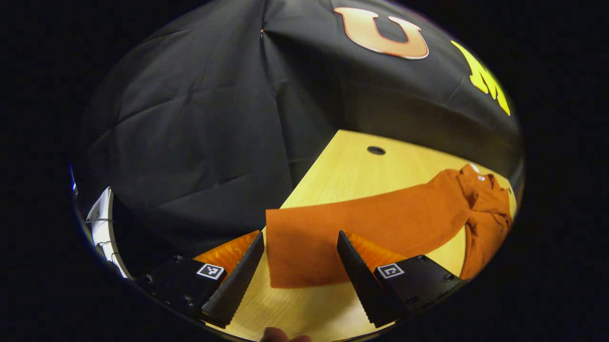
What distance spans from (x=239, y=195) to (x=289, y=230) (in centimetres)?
41.7

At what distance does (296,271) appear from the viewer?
133mm

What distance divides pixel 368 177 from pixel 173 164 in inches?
20.76

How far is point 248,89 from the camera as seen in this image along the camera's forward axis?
37.6 centimetres

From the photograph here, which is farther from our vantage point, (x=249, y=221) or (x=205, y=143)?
(x=249, y=221)

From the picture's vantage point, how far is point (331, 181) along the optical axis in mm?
272

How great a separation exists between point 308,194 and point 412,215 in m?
0.176

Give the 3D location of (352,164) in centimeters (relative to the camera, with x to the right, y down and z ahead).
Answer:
(10.7, -2.8, 32.3)

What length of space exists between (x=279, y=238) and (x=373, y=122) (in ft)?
1.574

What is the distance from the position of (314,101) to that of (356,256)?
515 mm

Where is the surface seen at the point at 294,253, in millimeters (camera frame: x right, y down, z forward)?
(-11, 101, 153)

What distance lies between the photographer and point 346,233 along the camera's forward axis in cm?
13.9

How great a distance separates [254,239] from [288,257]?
0.054 meters

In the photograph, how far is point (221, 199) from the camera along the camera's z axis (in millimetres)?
496

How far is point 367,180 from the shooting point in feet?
0.885

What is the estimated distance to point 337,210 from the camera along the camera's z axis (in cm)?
20.8

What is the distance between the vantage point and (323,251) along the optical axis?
155 mm

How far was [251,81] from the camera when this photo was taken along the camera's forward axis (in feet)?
1.204

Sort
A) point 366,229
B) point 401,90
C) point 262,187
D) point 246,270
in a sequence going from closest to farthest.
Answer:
1. point 246,270
2. point 366,229
3. point 401,90
4. point 262,187

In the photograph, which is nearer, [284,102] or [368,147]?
[368,147]

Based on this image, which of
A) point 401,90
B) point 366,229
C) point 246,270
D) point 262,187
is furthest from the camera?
point 262,187

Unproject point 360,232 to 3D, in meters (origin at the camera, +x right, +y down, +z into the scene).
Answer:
(0.073, 0.083, 0.174)

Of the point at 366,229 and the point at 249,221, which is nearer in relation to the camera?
the point at 366,229
